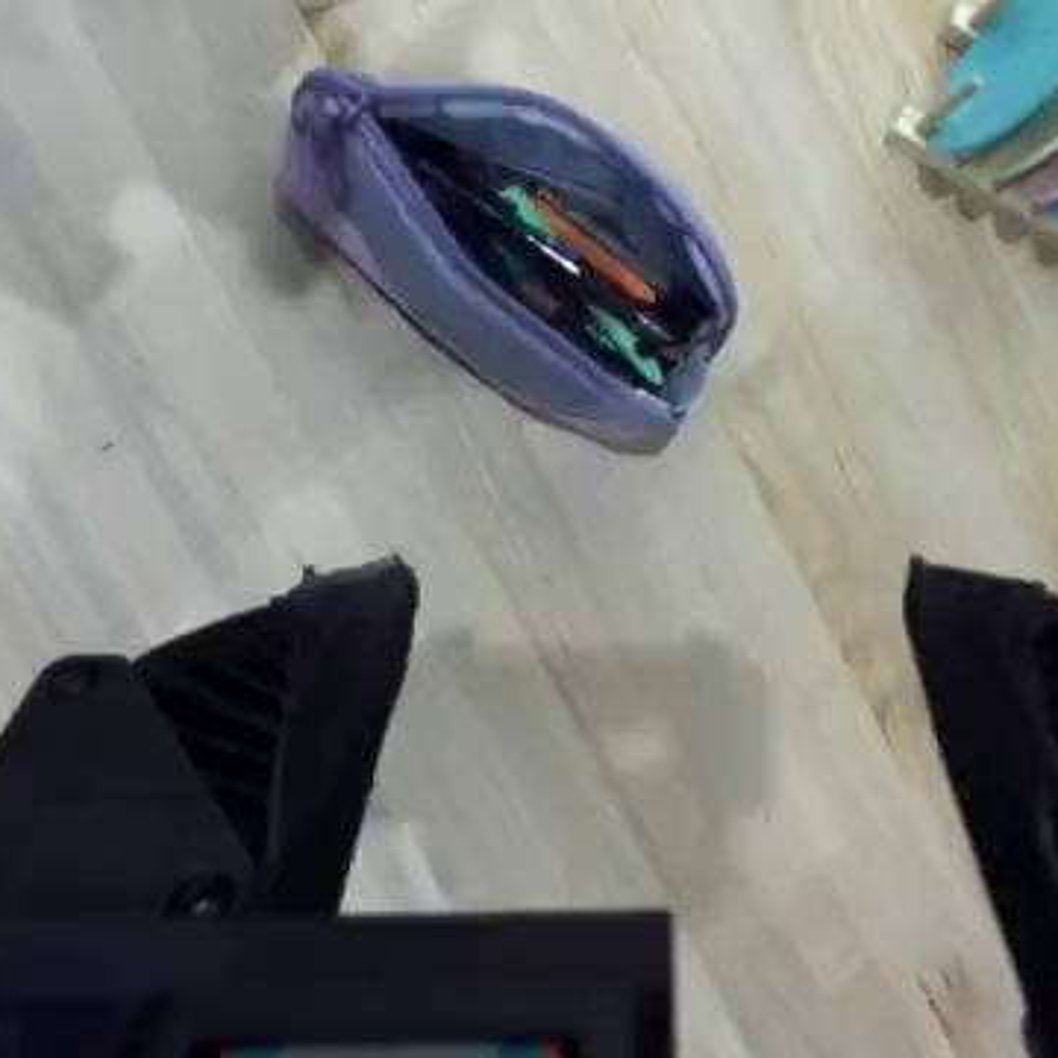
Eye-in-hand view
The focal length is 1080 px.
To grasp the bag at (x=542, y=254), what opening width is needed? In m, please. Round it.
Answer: It measures about 0.12 m.
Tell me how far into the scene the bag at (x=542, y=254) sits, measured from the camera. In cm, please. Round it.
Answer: It's roughly 49 cm from the lens.
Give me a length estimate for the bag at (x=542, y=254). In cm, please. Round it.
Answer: It's 21 cm long.
